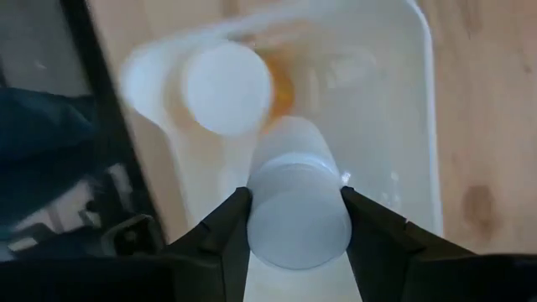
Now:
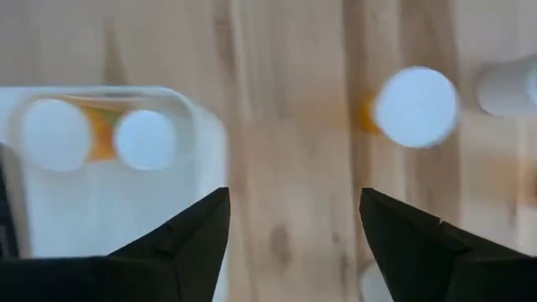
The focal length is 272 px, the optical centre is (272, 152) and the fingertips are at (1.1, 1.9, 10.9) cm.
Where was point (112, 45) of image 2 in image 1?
[229, 5]
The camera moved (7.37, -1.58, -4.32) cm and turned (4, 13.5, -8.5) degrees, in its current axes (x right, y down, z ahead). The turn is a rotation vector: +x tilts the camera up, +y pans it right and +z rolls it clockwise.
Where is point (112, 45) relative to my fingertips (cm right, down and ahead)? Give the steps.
Same point in image 1: (229, 5)
Lens distortion: small
Corrected for the turn = (229, 5) rotated by (-4, -13.5, 8.5) degrees = (185, 12)
Parallax in x = 185 - 112 = 73 px
Pixels from centre = 185 - 272 = -87 px
Depth = (focal length * move right - pixels from centre * move ahead) / parallax = (272 * 7.37 - (-87) * (-4.32)) / 73 = (2004.64 - 375.84) / 73 = 1628.8 / 73 = 22.3 cm
Right of the camera ≈ -13.4 cm
Down from the camera ≈ -8.8 cm
Offset = (right, down, depth) - fingertips = (-13.4, -8.8, 22.3) - (1.1, 1.9, 10.9) = (-14.5, -10.7, 11.4) cm
Between the fingers? no
